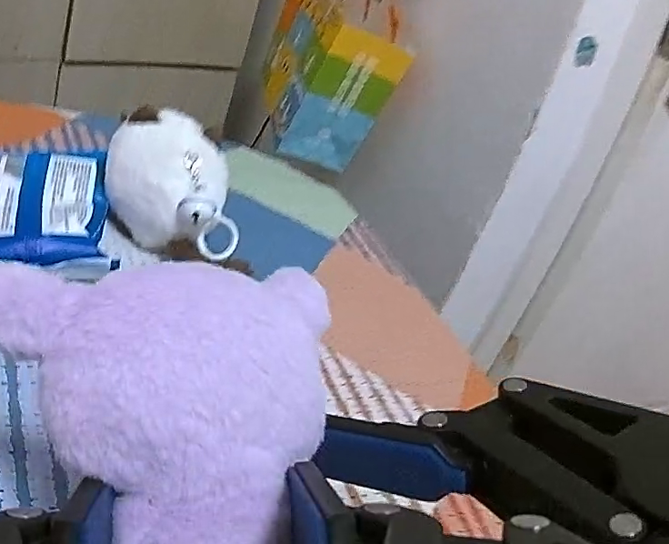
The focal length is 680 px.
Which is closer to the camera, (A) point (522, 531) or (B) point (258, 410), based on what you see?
(A) point (522, 531)

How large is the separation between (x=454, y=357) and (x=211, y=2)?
915 millimetres

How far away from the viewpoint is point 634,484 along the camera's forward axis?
0.465ft

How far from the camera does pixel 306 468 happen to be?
0.147 metres

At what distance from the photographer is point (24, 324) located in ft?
0.483

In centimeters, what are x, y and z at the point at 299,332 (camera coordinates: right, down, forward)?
(-0.9, 1.5, 17.0)

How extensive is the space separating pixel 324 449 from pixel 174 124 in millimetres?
262

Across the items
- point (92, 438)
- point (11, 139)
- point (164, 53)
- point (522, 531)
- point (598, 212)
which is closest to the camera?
point (522, 531)

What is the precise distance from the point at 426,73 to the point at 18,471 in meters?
0.746

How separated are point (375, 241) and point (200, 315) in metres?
0.389

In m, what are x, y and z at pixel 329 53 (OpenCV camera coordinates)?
(0.001, -0.269, 0.810)

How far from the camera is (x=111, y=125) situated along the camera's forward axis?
1.803ft

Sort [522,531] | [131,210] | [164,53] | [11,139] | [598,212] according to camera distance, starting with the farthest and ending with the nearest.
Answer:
[164,53]
[598,212]
[11,139]
[131,210]
[522,531]

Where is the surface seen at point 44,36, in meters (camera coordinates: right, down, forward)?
(-0.455, -0.394, 0.987)

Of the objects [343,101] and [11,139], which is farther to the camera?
[343,101]

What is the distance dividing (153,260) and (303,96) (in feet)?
1.681

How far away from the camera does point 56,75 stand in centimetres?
104.2

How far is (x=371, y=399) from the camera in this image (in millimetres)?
366

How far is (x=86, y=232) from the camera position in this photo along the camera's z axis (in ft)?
1.116

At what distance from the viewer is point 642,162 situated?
79.3 centimetres

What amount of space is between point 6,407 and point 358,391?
0.185 m

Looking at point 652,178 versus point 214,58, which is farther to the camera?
point 214,58

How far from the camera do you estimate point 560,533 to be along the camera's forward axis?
0.095 meters
